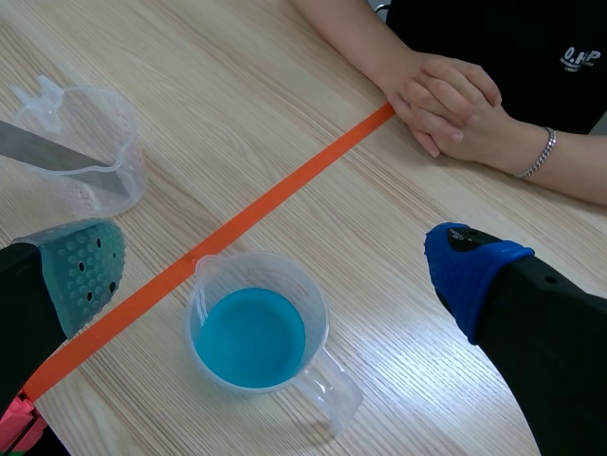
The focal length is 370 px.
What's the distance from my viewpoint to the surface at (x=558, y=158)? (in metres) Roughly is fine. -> 0.43 metres from the camera.
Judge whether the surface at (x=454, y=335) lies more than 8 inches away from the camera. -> yep
